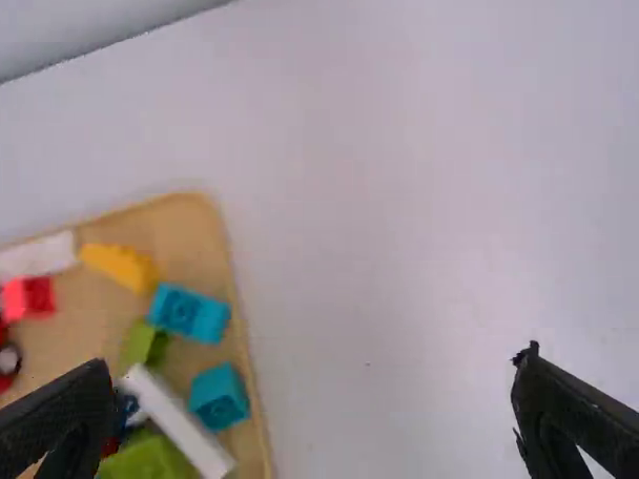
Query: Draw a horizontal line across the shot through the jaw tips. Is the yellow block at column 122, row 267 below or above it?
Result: above
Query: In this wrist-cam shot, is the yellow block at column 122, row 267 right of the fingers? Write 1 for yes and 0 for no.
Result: 0
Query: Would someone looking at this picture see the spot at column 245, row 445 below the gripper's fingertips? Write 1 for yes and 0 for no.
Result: 1
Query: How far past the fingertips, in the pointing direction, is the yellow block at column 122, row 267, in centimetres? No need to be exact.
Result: 20 centimetres
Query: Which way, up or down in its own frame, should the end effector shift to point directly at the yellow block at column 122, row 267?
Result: down
